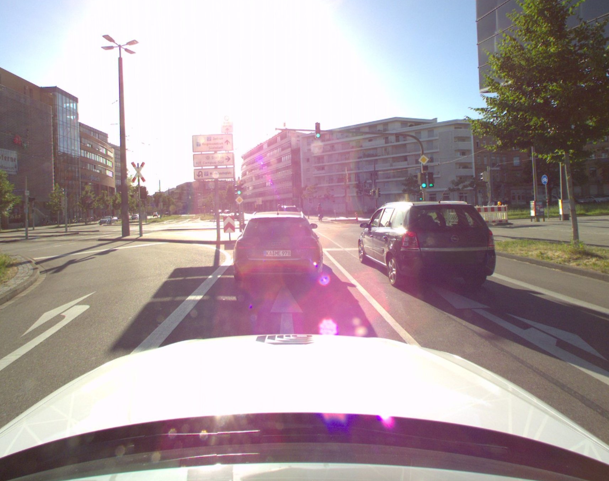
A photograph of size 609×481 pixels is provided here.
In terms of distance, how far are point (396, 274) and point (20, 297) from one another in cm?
737

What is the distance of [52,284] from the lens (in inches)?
304

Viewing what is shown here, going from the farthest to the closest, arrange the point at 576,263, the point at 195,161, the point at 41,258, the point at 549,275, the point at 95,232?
the point at 95,232, the point at 195,161, the point at 41,258, the point at 576,263, the point at 549,275

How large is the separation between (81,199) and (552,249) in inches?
2880

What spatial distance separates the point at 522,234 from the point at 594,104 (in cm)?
695

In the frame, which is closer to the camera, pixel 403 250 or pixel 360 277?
pixel 403 250

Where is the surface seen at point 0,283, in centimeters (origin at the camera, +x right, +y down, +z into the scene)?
(-671, 94, 723)

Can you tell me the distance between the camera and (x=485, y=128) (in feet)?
33.2

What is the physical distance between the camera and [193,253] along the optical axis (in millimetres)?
11811

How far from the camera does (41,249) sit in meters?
15.9

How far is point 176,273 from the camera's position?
8322mm

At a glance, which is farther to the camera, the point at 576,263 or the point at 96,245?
the point at 96,245

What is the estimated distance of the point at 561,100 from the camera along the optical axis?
8.14 meters

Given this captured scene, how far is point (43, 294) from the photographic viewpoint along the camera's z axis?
6760mm

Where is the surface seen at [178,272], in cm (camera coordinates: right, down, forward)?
(-316, 76, 844)

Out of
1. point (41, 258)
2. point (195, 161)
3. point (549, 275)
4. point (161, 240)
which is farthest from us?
point (161, 240)

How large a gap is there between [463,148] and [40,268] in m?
78.9

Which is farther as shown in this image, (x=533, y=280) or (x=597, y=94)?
(x=597, y=94)

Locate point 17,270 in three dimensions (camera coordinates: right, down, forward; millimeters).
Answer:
(-7855, 795, 8973)

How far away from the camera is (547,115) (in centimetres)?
880

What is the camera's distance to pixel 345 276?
7.61m

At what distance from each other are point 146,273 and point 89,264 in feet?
10.2

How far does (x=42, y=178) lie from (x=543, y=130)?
77.0 meters
